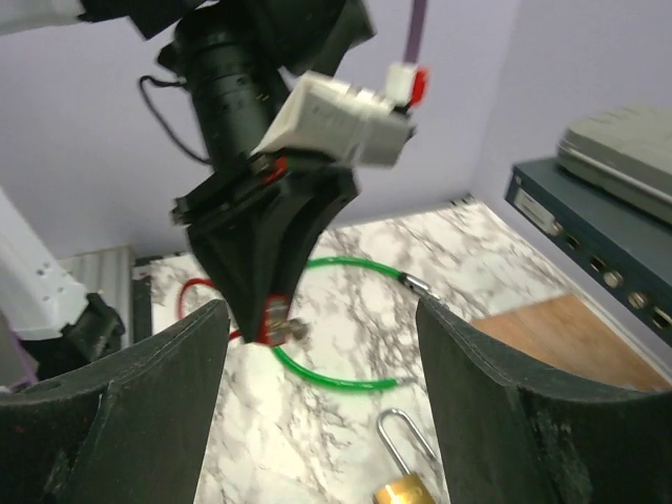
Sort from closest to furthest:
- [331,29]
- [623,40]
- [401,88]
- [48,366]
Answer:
[401,88] < [331,29] < [48,366] < [623,40]

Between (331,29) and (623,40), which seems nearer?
(331,29)

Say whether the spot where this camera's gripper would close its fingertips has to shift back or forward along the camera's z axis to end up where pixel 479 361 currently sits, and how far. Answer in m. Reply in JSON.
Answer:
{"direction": "back", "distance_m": 0.063}

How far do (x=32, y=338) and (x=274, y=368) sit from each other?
0.286m

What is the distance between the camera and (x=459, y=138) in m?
0.875

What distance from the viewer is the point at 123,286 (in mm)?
679

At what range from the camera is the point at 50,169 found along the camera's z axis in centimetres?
62.5

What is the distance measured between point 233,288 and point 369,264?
0.492m

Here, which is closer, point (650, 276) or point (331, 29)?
point (331, 29)

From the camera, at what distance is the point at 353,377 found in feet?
1.885

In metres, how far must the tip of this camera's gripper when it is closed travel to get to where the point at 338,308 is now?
0.527

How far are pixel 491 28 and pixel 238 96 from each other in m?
0.679

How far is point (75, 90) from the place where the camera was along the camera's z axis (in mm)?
570

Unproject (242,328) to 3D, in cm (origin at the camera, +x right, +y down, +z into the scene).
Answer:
(-6.4, 4.9, 27.4)

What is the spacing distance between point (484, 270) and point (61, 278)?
0.650 m

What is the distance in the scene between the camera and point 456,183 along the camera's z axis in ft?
3.137

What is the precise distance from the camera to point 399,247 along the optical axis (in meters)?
0.797

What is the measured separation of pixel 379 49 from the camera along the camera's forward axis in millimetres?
690

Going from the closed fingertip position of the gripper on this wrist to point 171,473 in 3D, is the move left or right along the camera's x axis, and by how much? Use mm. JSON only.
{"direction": "left", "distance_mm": 34}

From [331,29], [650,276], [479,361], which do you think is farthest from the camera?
[650,276]

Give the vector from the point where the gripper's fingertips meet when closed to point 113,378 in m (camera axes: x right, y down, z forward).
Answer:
(-0.038, 0.005, -0.069)

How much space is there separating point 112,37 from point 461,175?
2.356ft

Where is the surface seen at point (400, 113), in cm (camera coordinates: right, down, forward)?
(3.0, -6.9, 20.2)

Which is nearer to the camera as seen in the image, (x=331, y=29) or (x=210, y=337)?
(x=210, y=337)

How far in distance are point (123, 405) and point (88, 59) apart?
0.634 meters

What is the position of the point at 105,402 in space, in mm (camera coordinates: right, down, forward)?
(-41, 26, 71)

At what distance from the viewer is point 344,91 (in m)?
0.186
